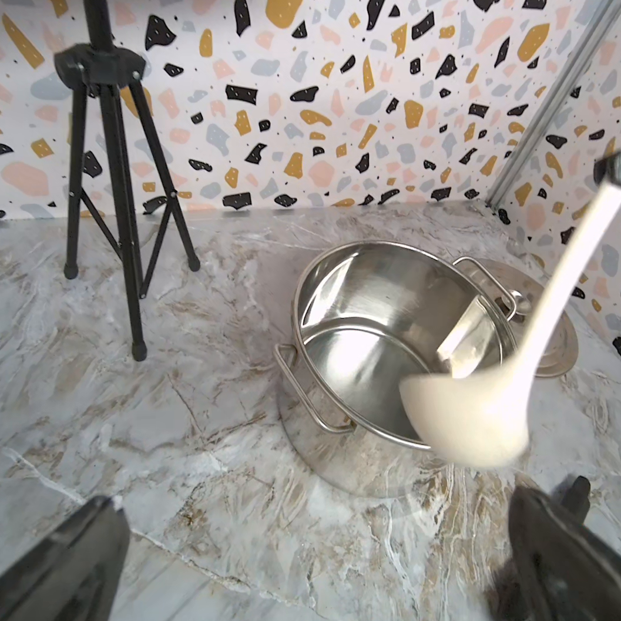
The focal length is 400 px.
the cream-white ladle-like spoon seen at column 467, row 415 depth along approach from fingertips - 0.124 m
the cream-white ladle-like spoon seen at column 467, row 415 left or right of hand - right
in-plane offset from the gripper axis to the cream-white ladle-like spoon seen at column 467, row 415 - right: 0.093 m, down: 0.088 m
